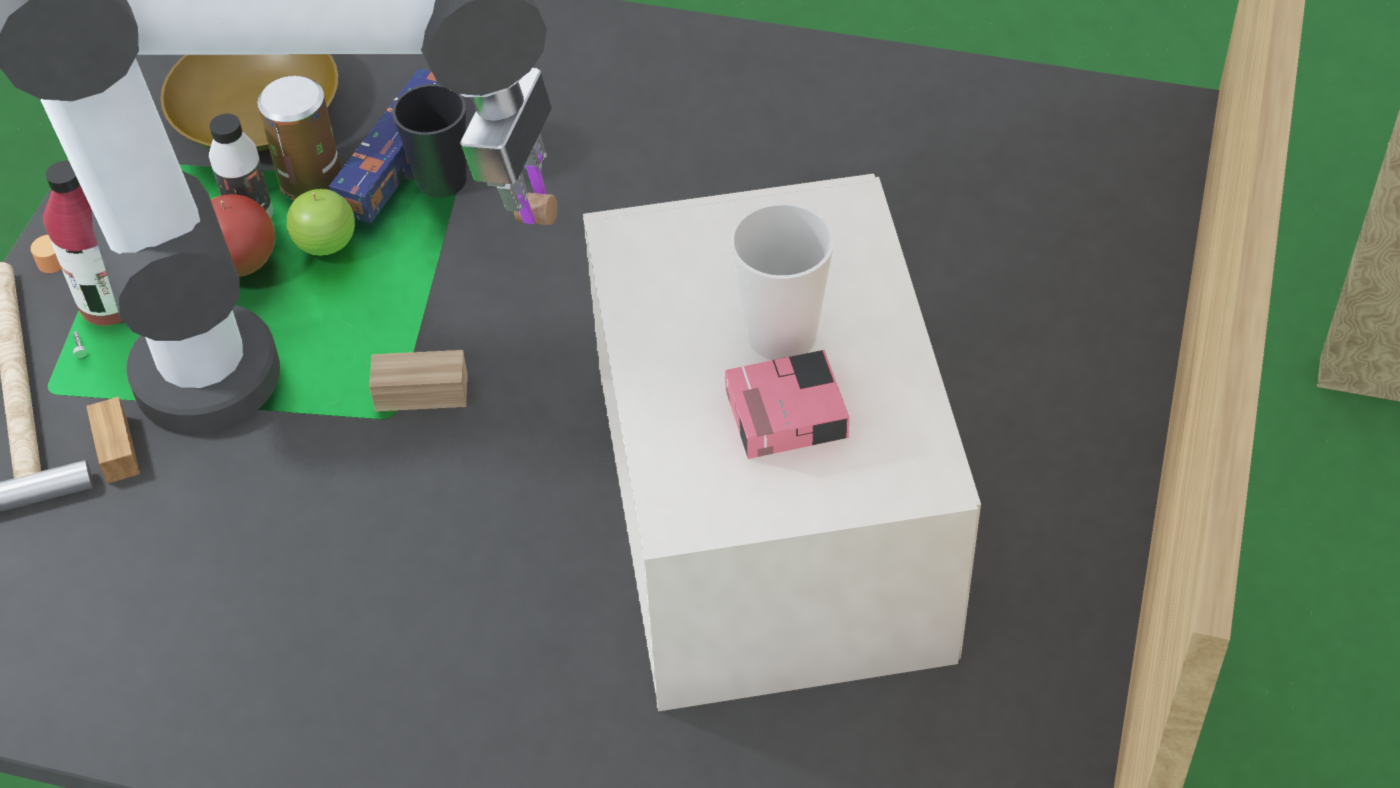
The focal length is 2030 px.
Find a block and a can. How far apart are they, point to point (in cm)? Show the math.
Block: at (418, 380), depth ≈ 190.5 cm
Can: at (299, 135), depth ≈ 203.1 cm
Gap across the image ≈ 28.1 cm
Depth gap = 203.1 - 190.5 = 12.6 cm
Straight-line distance = √(gap across the image² + depth gap²) = √(28.1² + 12.6²) = 30.8 cm
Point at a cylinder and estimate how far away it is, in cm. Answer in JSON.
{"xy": [541, 208], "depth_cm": 195.0}
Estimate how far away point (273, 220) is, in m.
2.094
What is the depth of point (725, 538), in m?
1.551
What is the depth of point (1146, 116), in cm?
215.3
